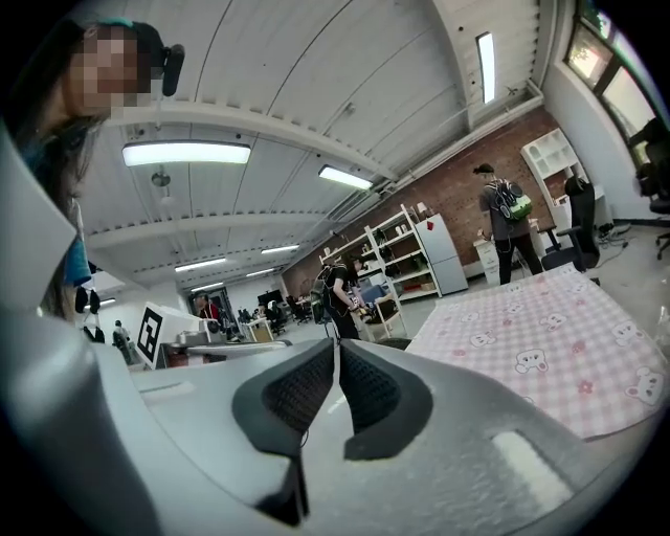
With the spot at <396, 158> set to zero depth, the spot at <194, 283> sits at four feet.
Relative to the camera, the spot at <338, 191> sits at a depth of eleven feet.
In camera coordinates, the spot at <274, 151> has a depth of six feet.
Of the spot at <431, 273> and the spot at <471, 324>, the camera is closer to the spot at <471, 324>.
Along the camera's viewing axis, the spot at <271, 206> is nine feet out.
